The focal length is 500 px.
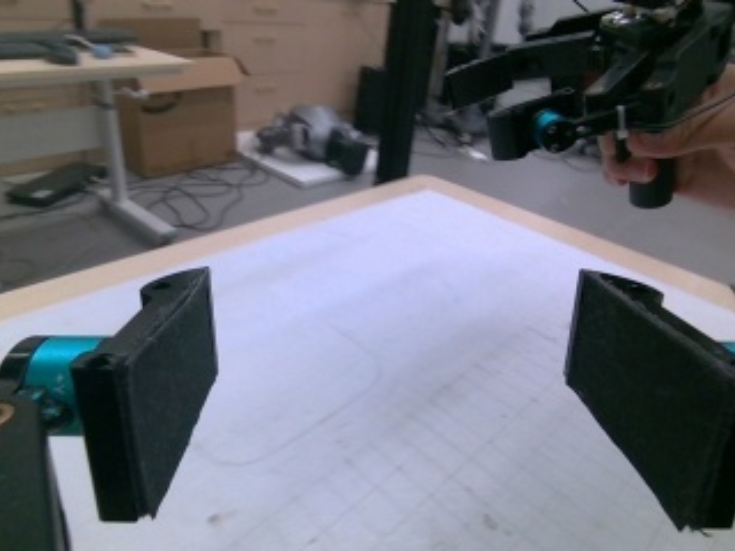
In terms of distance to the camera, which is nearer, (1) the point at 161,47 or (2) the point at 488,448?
(2) the point at 488,448

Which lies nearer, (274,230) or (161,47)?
(274,230)

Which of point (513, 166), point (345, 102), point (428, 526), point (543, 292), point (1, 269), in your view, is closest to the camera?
point (428, 526)

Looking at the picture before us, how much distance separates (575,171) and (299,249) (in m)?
2.940

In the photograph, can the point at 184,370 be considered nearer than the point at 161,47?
Yes

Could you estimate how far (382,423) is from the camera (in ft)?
1.060

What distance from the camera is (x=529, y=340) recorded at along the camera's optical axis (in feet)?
1.376

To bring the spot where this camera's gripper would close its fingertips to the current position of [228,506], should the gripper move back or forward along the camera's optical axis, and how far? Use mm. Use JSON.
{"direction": "forward", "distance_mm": 146}

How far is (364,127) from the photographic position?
126.16 inches

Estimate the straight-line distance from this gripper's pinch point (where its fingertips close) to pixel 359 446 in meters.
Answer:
0.215

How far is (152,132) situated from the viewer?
221.4cm

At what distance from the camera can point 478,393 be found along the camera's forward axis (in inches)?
14.09

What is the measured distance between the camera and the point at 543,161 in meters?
3.167

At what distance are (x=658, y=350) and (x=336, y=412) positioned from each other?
0.269 m

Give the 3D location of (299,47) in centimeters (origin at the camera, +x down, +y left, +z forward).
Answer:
(-137.1, 40.9, 296.5)

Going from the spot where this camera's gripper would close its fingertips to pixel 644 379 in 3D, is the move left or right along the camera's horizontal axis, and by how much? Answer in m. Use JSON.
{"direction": "right", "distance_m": 0.040}

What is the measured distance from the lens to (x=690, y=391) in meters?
0.071

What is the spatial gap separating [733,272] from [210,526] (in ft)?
7.992

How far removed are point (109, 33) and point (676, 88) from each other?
6.081 ft

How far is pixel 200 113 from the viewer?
235.0 centimetres

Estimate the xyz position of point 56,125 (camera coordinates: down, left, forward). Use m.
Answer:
(-0.517, 1.070, 1.651)

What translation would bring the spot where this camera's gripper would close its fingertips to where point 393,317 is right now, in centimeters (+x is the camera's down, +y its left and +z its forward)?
(2.9, -1.8, 31.2)

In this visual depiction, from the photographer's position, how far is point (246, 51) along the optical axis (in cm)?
273.0

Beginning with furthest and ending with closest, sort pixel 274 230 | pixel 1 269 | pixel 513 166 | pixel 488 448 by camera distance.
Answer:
1. pixel 513 166
2. pixel 1 269
3. pixel 274 230
4. pixel 488 448

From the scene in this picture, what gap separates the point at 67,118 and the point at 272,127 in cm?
114.8

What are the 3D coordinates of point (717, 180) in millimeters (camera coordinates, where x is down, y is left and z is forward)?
(-56, -204, 300)

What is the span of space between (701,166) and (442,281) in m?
0.235
